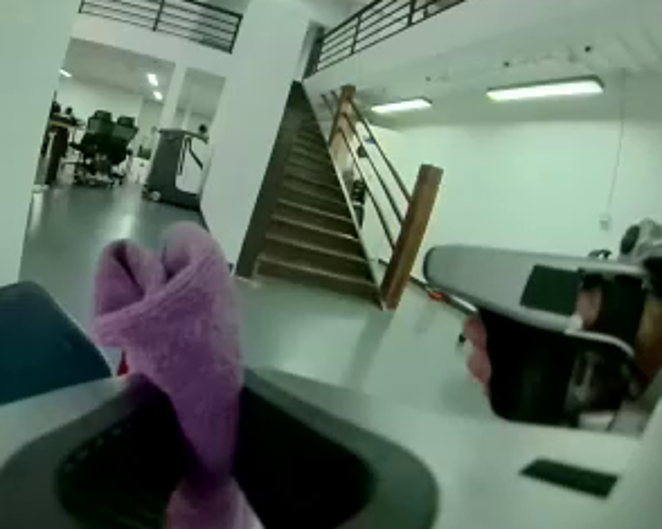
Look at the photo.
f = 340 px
The z-distance from the camera to the purple cloth at column 179, row 332 is 0.09 m.
Out of the spot at pixel column 233, row 428 and the spot at pixel column 127, row 10, the one further from the camera is the spot at pixel column 127, row 10.
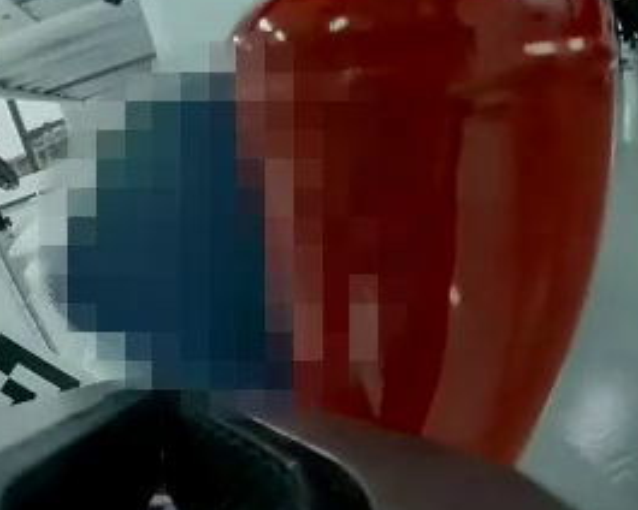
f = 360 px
The z-distance from the camera to the spot at pixel column 73, row 436 is 0.06 m.
Out of the spot at pixel column 220, row 25 and the spot at pixel column 343, row 463, the one further from the camera is the spot at pixel column 220, row 25.
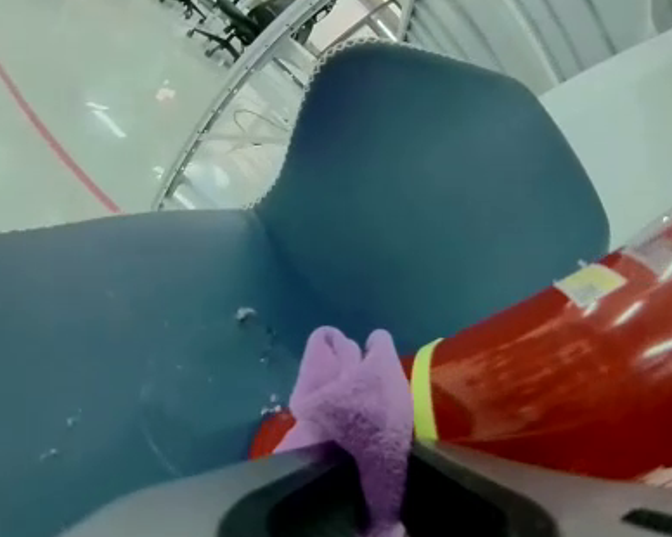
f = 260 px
The z-distance from the camera to the purple cloth at column 354, row 413 is 0.08 m.
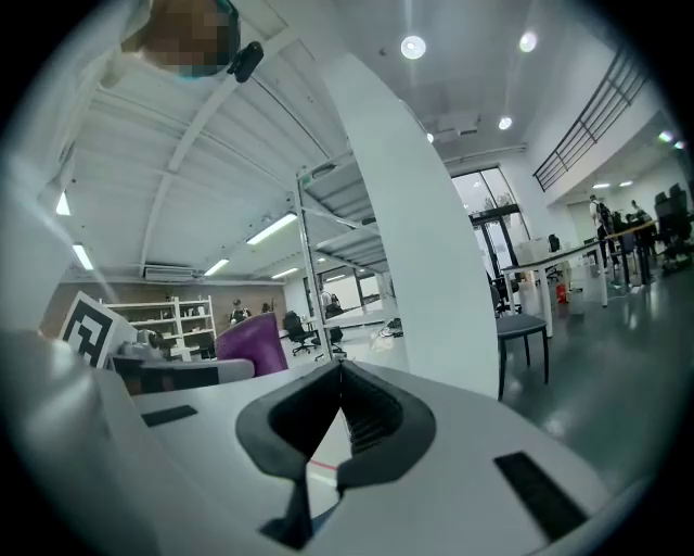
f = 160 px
The z-distance from the camera to the purple cloth at column 252, row 338 is 0.16 m.
